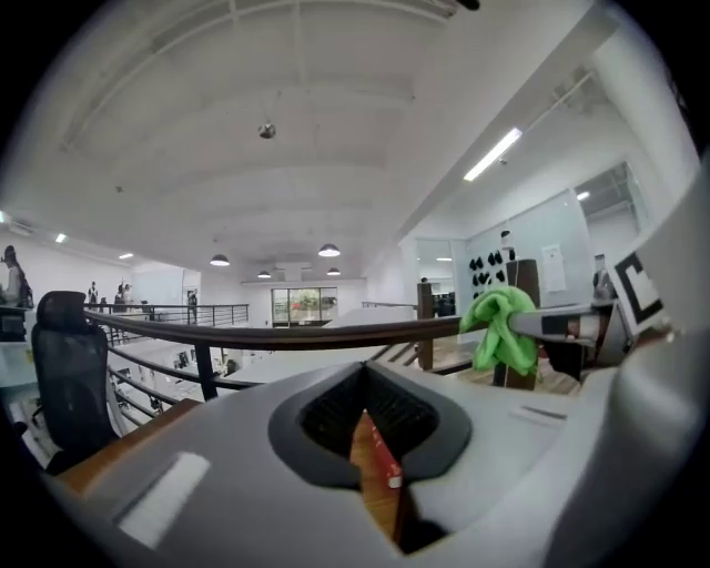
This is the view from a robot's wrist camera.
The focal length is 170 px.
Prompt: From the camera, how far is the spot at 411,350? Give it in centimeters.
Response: I'd estimate 209.7 cm.

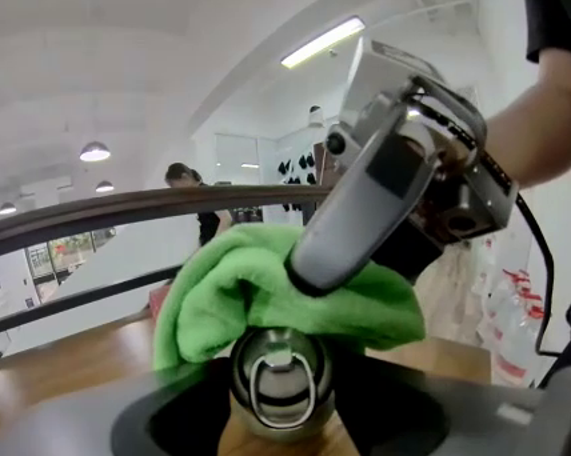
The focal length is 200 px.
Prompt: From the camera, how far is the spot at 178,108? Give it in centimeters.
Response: I'd estimate 247.7 cm.

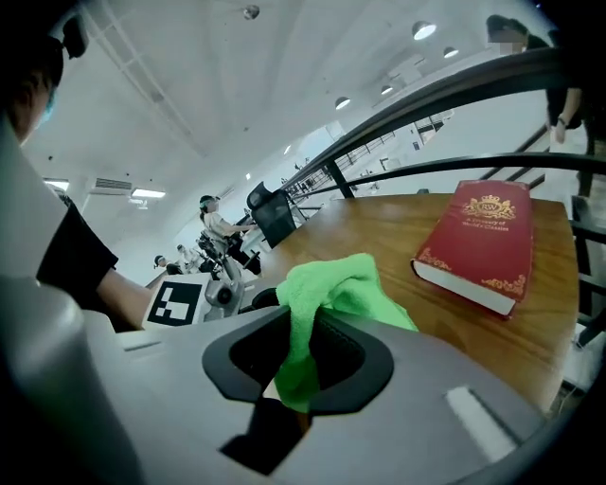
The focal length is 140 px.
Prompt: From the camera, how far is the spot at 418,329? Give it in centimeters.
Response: I'd estimate 14.7 cm.

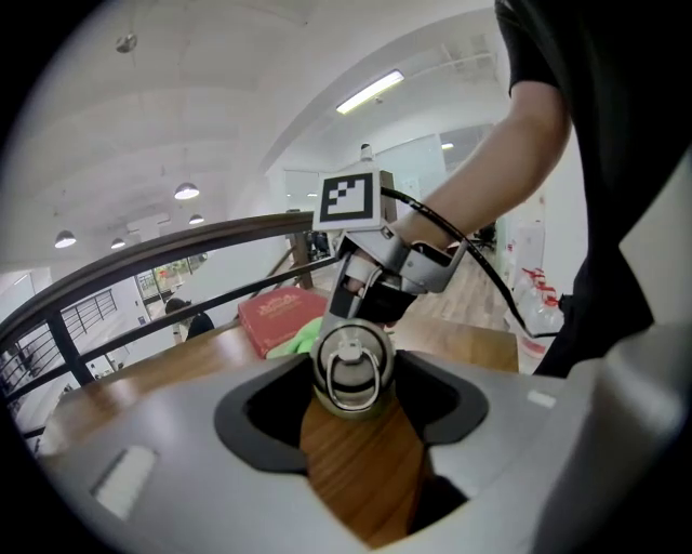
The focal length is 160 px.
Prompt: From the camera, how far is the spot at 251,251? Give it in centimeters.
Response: I'd estimate 181.5 cm.

